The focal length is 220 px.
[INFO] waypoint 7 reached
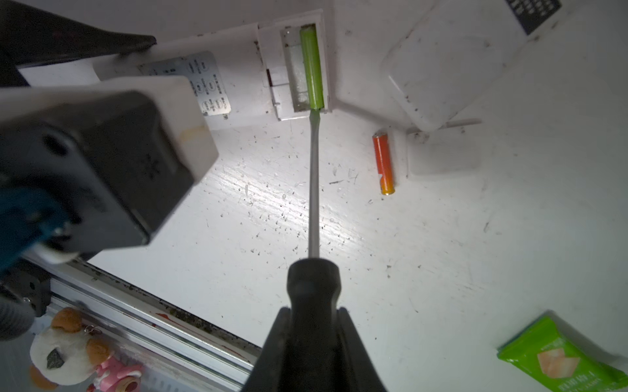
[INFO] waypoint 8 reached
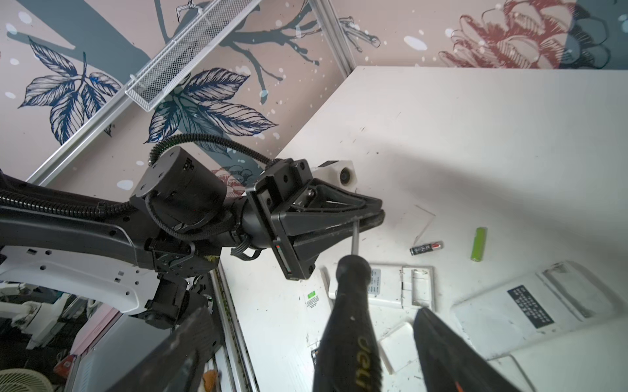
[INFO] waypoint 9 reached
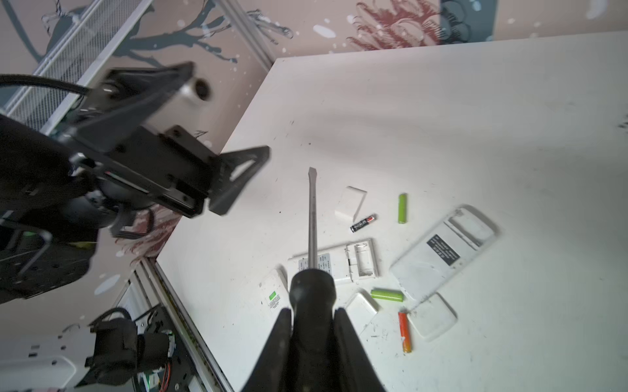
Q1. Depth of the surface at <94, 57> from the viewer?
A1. The surface at <94, 57> lies at roughly 46.0 cm from the camera.

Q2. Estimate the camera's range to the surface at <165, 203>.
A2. Seen from the camera, the surface at <165, 203> lies at a depth of 19.4 cm.

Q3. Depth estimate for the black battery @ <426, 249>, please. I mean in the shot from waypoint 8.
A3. The depth of the black battery @ <426, 249> is 32.7 cm.

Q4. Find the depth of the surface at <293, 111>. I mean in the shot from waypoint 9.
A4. The surface at <293, 111> appears at a camera distance of 58.8 cm.

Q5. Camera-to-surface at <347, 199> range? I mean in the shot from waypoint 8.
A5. The surface at <347, 199> is at a depth of 19.4 cm.

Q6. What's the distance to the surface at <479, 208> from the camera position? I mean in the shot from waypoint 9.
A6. The surface at <479, 208> sits 30.0 cm from the camera.

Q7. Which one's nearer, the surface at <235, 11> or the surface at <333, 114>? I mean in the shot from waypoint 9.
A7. Measured from the camera, the closer of the surface at <235, 11> and the surface at <333, 114> is the surface at <333, 114>.

